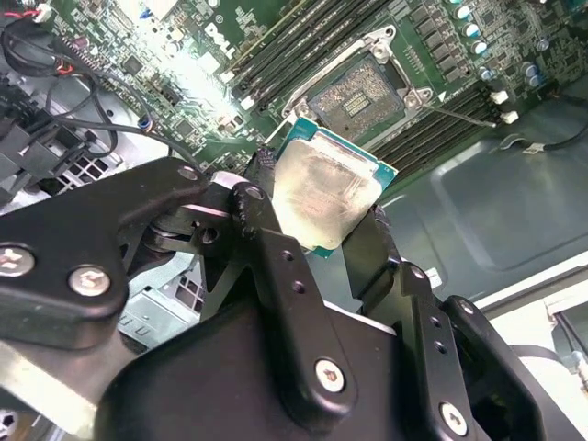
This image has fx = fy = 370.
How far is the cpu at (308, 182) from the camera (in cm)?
15.2
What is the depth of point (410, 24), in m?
0.254
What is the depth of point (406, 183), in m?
0.327
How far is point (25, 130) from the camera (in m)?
0.228
